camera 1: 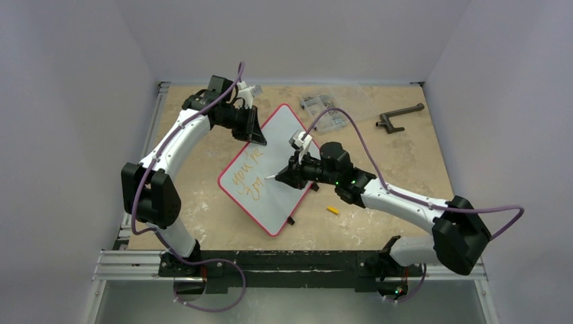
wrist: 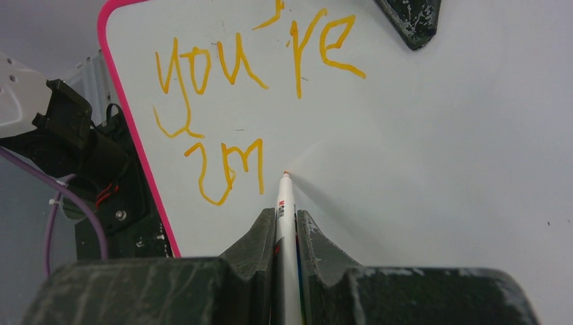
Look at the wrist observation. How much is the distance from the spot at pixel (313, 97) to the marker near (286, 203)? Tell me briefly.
About 61 mm, straight-line.
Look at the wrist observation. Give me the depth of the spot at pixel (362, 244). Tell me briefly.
Approximately 188 mm.
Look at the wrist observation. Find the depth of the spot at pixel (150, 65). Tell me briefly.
About 180 mm.
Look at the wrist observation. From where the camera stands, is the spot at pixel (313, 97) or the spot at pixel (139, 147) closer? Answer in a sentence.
Pretty sure it's the spot at pixel (313, 97).
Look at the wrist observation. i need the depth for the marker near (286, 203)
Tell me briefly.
Looks like 144 mm.
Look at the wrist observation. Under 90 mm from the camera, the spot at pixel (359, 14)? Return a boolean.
false
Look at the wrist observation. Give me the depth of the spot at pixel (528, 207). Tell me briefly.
Roughly 151 mm.
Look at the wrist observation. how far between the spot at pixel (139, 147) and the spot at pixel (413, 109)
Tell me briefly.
Looks like 183 mm.
